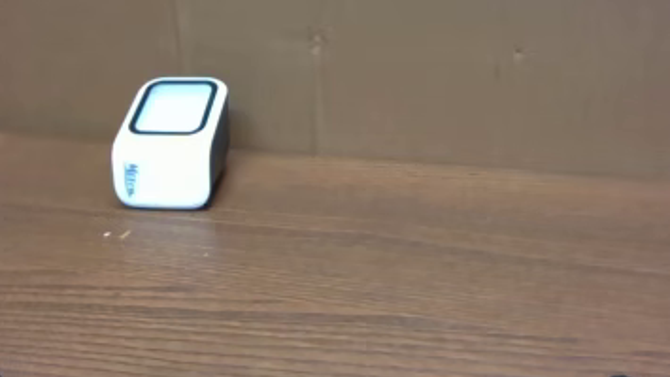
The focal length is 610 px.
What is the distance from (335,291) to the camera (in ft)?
1.431

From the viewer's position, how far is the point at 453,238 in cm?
50.1

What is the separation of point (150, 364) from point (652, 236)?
15.60 inches

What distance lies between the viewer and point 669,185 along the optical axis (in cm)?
58.5

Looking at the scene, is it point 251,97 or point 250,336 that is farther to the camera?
point 251,97

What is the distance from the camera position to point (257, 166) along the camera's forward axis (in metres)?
0.635

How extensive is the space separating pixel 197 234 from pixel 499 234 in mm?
249

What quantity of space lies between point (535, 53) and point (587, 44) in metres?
0.045

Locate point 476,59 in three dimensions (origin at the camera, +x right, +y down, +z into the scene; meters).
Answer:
(0.132, -0.121, 0.582)

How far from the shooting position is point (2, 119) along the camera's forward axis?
2.493ft

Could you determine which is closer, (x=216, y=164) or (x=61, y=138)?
(x=216, y=164)

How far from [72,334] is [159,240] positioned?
0.123m

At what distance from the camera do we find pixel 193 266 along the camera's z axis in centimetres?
46.4

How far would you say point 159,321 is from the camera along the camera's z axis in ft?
1.325

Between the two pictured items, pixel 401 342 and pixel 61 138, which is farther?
pixel 61 138

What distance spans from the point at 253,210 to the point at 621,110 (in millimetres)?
348

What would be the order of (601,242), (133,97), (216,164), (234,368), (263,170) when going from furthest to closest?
(133,97) > (263,170) > (216,164) > (601,242) > (234,368)

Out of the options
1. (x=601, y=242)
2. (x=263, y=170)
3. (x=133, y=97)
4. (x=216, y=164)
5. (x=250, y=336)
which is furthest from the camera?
(x=133, y=97)

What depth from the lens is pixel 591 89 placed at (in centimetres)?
57.1

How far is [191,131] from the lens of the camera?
54.1 cm

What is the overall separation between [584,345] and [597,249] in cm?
12.4

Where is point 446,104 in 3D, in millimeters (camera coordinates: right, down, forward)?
(108, -82, 608)

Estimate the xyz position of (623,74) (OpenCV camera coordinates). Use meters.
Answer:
(0.257, -0.102, 0.559)
